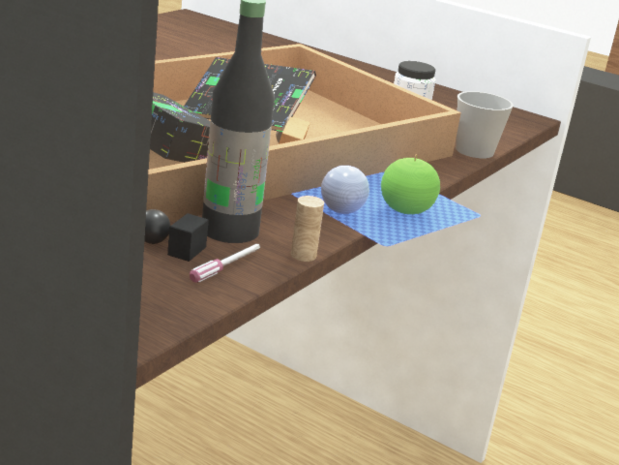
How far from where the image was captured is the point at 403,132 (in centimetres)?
154.2

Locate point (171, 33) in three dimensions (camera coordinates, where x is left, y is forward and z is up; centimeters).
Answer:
(29.2, 211.1, 42.1)

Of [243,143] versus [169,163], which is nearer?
[243,143]

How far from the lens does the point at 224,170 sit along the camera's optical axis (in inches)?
48.24

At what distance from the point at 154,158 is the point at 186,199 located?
0.20 meters

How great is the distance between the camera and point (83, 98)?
2.881ft

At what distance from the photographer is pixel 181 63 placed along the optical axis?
1693 millimetres

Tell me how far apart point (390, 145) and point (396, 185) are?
0.17 metres

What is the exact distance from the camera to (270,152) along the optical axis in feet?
4.49

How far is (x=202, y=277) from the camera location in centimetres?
116.0

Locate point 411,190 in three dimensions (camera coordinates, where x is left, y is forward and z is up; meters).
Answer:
(-0.139, 1.369, 0.057)

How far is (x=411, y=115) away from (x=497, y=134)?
0.15 metres

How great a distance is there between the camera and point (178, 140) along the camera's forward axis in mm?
1401

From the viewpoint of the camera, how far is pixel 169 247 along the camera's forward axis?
1210 millimetres

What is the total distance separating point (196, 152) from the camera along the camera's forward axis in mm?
1432

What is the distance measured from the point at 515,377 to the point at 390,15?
1.04 meters

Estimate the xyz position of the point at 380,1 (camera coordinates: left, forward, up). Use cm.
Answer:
(-14.3, 202.6, 46.6)

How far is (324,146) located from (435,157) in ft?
0.85

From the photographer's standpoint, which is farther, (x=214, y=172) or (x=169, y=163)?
(x=169, y=163)

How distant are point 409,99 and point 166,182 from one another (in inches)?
22.12
